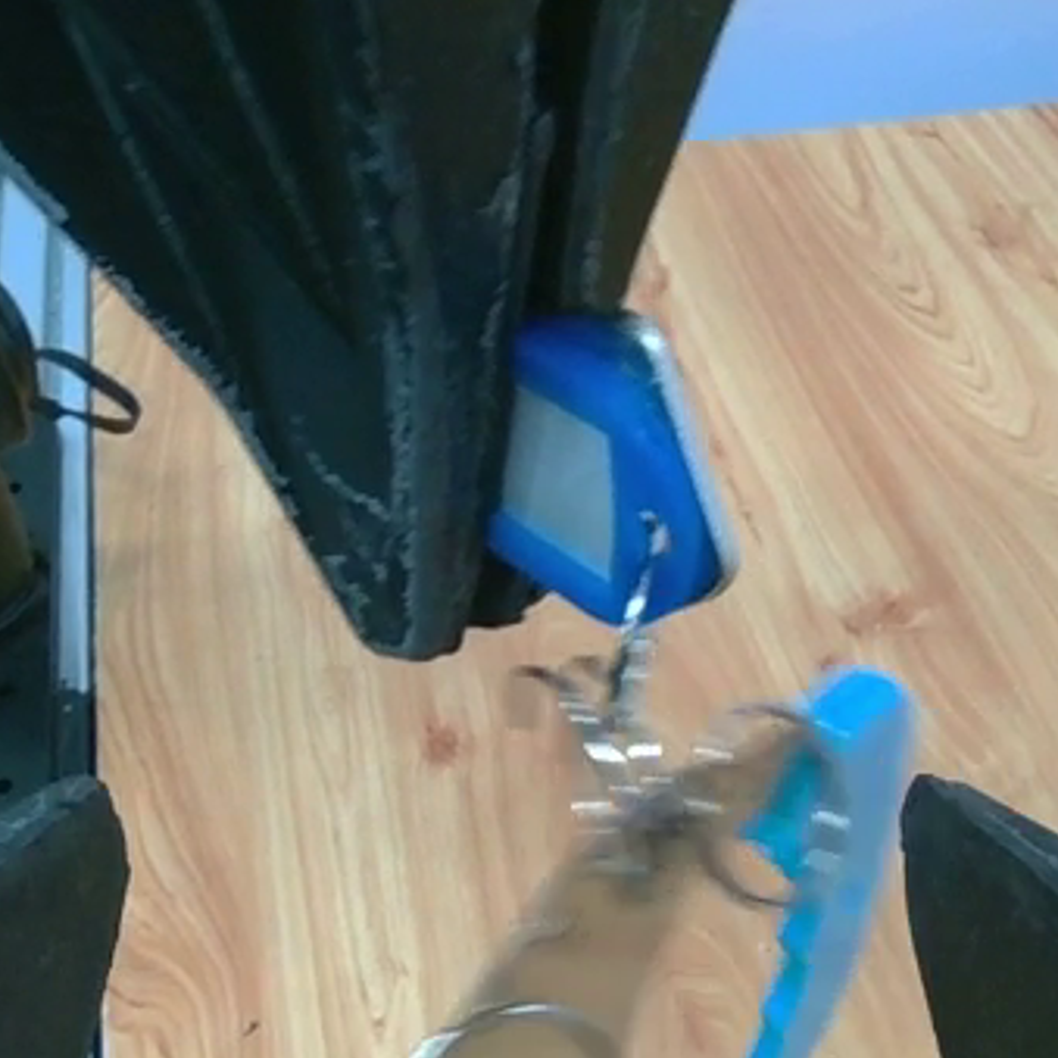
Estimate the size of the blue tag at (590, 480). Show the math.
True size ~ 2.2 cm
Opposite edges: (537, 319), (631, 600)
Apparent size = sqrt((631 - 537)**2 + (600 - 319)**2) = 296 px
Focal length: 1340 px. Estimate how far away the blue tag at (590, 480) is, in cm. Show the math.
Distance = focal length * true size / apparent size = 1340 * 2.2 / 296 = 10.0 cm
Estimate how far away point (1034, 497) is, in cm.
53.3
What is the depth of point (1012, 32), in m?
0.73
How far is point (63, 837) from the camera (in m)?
0.13
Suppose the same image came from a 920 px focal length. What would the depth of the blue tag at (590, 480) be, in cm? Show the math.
Distance = focal length * true size / apparent size = 920 * 2.2 / 296 = 6.8 cm
